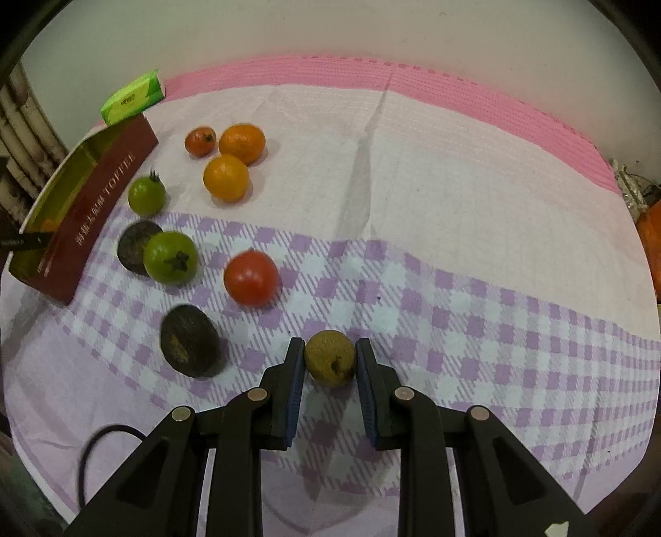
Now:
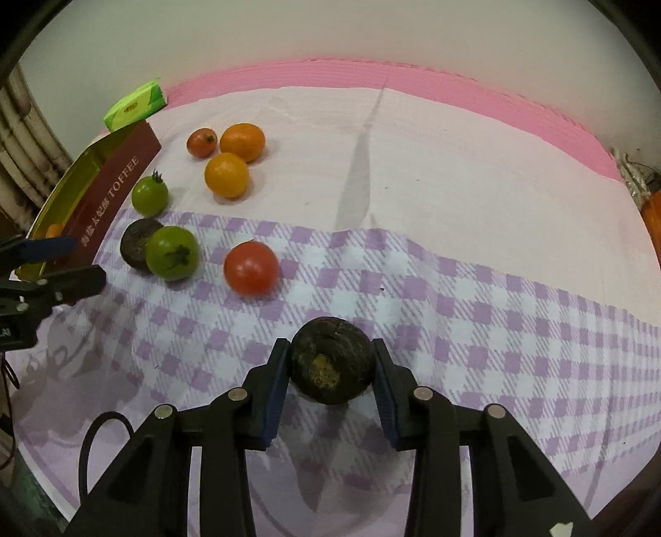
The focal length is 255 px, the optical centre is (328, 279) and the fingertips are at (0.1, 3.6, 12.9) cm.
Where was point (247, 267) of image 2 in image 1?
[247, 277]
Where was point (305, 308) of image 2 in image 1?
[304, 318]
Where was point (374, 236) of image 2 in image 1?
[374, 246]
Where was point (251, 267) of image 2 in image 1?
[251, 277]
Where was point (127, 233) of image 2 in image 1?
[124, 236]
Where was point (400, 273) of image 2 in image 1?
[397, 285]
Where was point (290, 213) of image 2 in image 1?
[289, 219]
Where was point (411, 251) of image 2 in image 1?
[409, 264]
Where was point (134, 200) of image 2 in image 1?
[131, 200]
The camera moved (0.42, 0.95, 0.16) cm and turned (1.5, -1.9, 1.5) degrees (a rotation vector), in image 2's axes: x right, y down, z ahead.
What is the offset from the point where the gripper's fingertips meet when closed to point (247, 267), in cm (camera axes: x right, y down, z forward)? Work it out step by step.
Same point in image 1: (247, 277)
Lens distortion: small
Corrected for the turn = (247, 277) rotated by (-1.5, 1.9, -1.5) degrees = (256, 286)
Shift in y = 286 - 267 = 19 px
Pixels from centre = 286 - 279 = 7 px
Depth = (focal length * move down - pixels from centre * move ahead) / shift = (255 * 0.95 - 7 * 0.16) / 19 = (242.25 - 1.12) / 19 = 241.13 / 19 = 12.7 cm
Right of the camera ~ -4.2 cm
Down from the camera ~ -0.6 cm
From the fingertips = (right, down, depth) - fingertips = (-4.2, -0.6, 12.7) - (0.1, 3.6, 12.9) = (-4.3, -4.2, -0.2) cm
If I closed now, would that point be between the fingertips? no
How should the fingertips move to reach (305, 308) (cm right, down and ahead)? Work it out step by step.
Same point in image 1: (304, 318)
Lens distortion: small
Corrected for the turn = (304, 318) rotated by (-1.5, 1.9, -1.5) degrees = (314, 325)
Shift in y = 325 - 308 = 17 px
Pixels from centre = 325 - 279 = 46 px
Depth = (focal length * move down - pixels from centre * move ahead) / shift = (255 * 0.95 - 46 * 0.16) / 17 = (242.25 - 7.36) / 17 = 234.89 / 17 = 13.8 cm
Right of the camera = (x - centre x) * depth / focal length = (305 - 328) * 13.8 / 255 = -1.2 cm
Down from the camera = (y - centre y) * depth / focal length = (308 - 279) * 13.8 / 255 = 1.6 cm
From the fingertips = (right, down, depth) - fingertips = (-1.2, 1.6, 13.8) - (0.1, 3.6, 12.9) = (-1.3, -2.0, 0.9) cm
If I closed now, would that point be between the fingertips? maybe
